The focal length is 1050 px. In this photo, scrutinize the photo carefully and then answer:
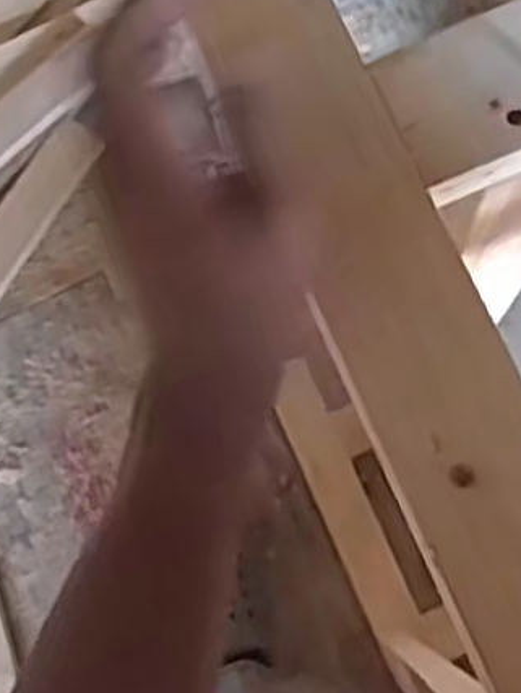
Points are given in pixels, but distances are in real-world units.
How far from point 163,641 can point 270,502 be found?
105.4 centimetres

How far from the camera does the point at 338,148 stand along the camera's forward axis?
1.418 ft

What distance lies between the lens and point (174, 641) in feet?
1.204

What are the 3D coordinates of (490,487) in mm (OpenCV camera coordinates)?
(89, 54, 406)

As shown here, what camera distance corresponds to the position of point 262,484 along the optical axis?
1406 mm

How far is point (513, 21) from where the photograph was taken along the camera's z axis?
443 mm

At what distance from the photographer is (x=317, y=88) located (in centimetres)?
44.0

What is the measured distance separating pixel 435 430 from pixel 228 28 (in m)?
0.193

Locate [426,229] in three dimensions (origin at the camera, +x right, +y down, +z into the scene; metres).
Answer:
(0.068, -0.048, 0.427)

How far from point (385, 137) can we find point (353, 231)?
0.043 meters

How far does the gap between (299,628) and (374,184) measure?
1044 mm

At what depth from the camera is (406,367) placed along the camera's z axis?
1.372ft

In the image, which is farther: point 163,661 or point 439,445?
point 439,445

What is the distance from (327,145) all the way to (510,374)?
0.120 meters

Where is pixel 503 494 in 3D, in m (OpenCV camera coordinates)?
(0.094, 0.056, 0.405)

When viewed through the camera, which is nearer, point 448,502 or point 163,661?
point 163,661

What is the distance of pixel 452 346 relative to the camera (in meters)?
0.418

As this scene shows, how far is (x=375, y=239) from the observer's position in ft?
1.402

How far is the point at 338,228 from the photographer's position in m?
0.426

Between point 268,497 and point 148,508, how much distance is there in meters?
1.050
